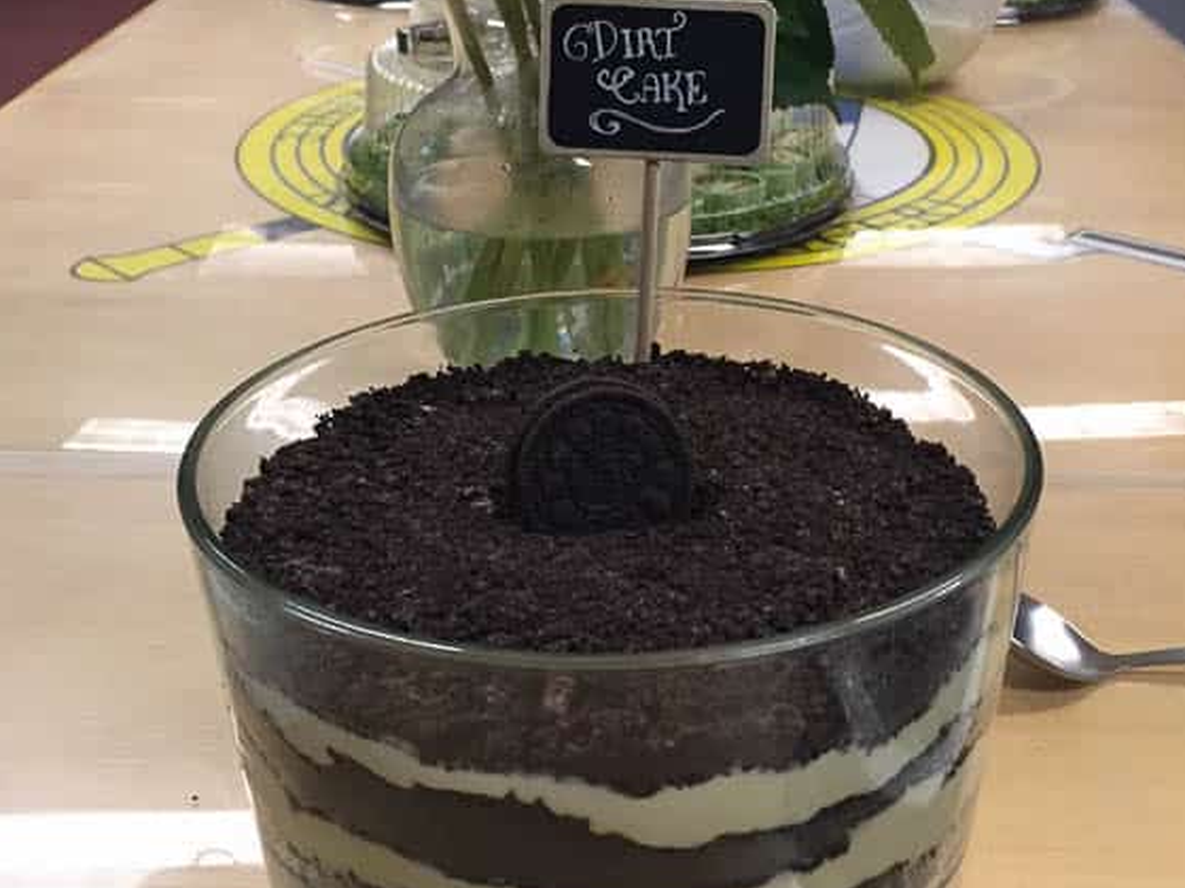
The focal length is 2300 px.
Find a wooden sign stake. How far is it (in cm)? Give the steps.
Position in the image: (647, 257)
Opposite edges: (643, 363), (653, 157)
Size in pixels = sqrt((653 - 643)^2 + (363 - 157)^2) = 206 px
True size ≈ 6.3 cm
Depth = focal length * true size / size in pixels = 2300 * 6.3 / 206 = 70.3 cm
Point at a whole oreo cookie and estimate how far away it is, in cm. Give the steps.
Position in the image: (600, 463)
Opposite edges: (509, 473), (690, 450)
Size in pixels = sqrt((690 - 509)^2 + (473 - 450)^2) = 182 px
True size ≈ 4.9 cm
Depth = focal length * true size / size in pixels = 2300 * 4.9 / 182 = 61.9 cm
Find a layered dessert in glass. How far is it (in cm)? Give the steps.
Position in the image: (615, 694)
Opposite edges: (253, 776), (1010, 598)
Size in pixels = sqrt((1010 - 253)^2 + (776 - 598)^2) = 778 px
True size ≈ 20.1 cm
Depth = focal length * true size / size in pixels = 2300 * 20.1 / 778 = 59.4 cm
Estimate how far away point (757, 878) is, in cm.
57.8
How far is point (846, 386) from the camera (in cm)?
71.9
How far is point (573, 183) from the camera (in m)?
0.944
